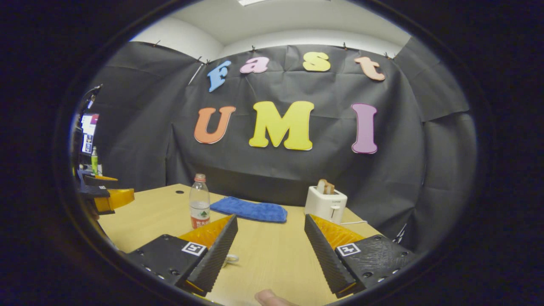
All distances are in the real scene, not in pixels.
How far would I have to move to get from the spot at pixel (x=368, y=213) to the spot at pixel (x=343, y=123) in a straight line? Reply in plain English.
The direct distance between the spot at pixel (x=368, y=213) and the spot at pixel (x=343, y=123) works out to 0.604 metres.
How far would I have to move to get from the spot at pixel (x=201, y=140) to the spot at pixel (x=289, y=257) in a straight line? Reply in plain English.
The direct distance between the spot at pixel (x=201, y=140) and the spot at pixel (x=289, y=257) works out to 0.921 metres.
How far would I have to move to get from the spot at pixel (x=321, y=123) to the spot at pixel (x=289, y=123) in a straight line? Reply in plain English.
The direct distance between the spot at pixel (x=321, y=123) and the spot at pixel (x=289, y=123) works out to 0.182 metres.
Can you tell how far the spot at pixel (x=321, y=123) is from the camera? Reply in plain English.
Measured from the camera, the spot at pixel (x=321, y=123) is 0.692 metres away.
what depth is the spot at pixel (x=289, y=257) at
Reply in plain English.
The spot at pixel (x=289, y=257) has a depth from the camera of 0.291 metres.
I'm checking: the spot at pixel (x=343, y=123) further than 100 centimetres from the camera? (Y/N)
N.
